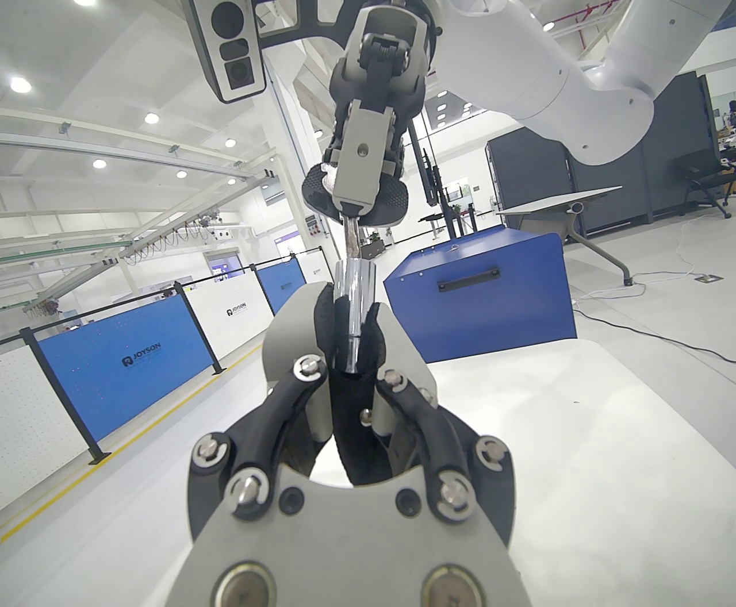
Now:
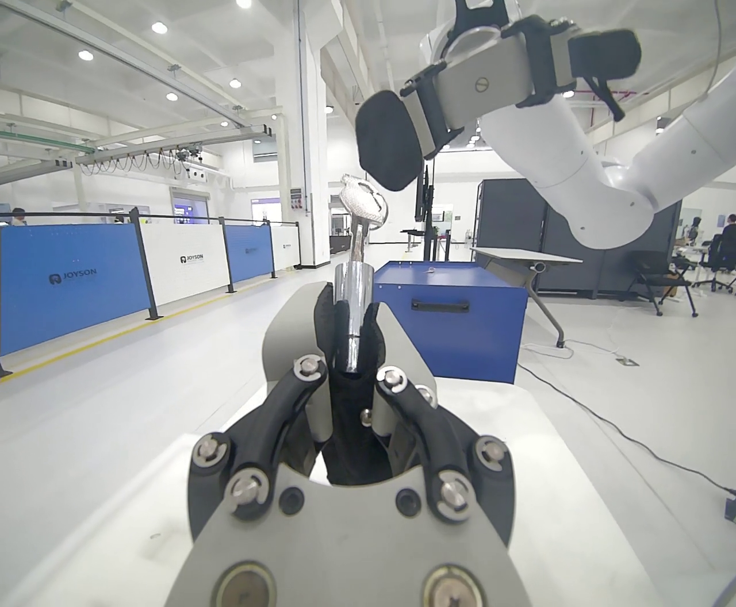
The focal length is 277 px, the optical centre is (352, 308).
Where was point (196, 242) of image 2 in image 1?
[237, 293]
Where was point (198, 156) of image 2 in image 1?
[217, 218]
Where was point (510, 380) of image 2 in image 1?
[573, 335]
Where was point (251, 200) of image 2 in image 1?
[274, 240]
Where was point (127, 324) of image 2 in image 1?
[198, 383]
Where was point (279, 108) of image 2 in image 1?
[273, 149]
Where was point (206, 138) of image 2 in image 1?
[219, 199]
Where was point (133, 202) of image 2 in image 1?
[176, 275]
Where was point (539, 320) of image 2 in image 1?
[597, 263]
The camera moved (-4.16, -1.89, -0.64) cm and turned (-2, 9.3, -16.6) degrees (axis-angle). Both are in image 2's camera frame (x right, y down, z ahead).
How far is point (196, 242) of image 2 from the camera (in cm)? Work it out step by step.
In image 1: (237, 293)
Lens distortion: small
With the camera's turn undone = (237, 293) rotated by (2, -9.3, 16.6) degrees = (192, 240)
Disparity in x = 192 - 196 = -4 px, too small to triangulate
Estimated depth ≈ 379.3 cm
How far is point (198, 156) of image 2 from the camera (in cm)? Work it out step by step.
In image 1: (217, 218)
Lens distortion: small
With the camera's turn undone = (217, 218) rotated by (2, -9.3, 16.6) degrees = (192, 153)
Disparity in x = 192 - 198 = -6 px, too small to triangulate
Estimated depth ≈ 601.5 cm
